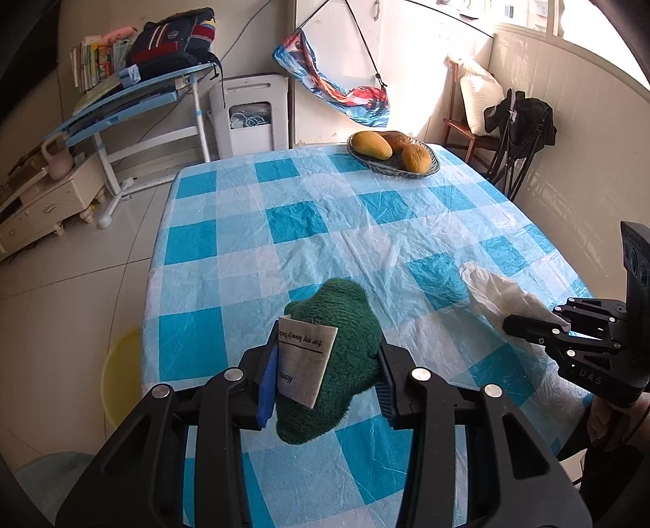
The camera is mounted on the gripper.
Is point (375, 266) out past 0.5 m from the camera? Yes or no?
No.

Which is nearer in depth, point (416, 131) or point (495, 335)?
Point (495, 335).

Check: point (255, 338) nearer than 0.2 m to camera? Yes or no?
Yes.

